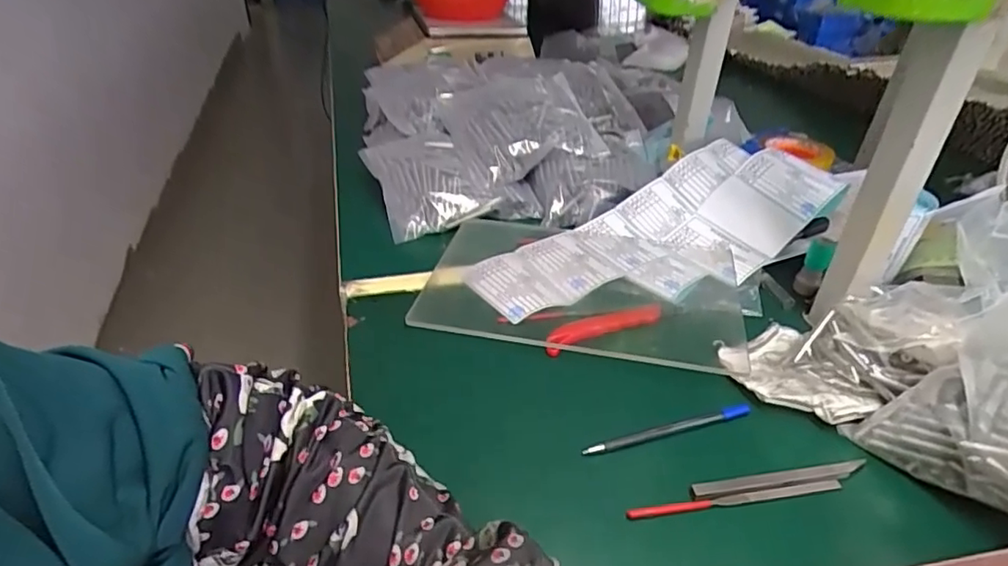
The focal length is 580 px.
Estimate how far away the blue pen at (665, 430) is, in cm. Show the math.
Edge pixels: (580, 454), (749, 407)
True size across the view ≈ 13.2 cm
Size in the image = √((749 - 580)² + (454 - 407)²) = 175 px
Distance from the camera = focal length × true size / size in the image = 580 × 13.2 / 175 = 43.7 cm
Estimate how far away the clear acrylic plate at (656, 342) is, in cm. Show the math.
Edge pixels: (426, 282), (746, 332)
True size across the view ≈ 32.2 cm
Size in the image = √((746 - 426)² + (332 - 282)²) = 324 px
Distance from the camera = focal length × true size / size in the image = 580 × 32.2 / 324 = 57.6 cm
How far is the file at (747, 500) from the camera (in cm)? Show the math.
Edge pixels: (625, 516), (840, 483)
True size across the view ≈ 14.8 cm
Size in the image = √((840 - 625)² + (516 - 483)²) = 218 px
Distance from the camera = focal length × true size / size in the image = 580 × 14.8 / 218 = 39.4 cm
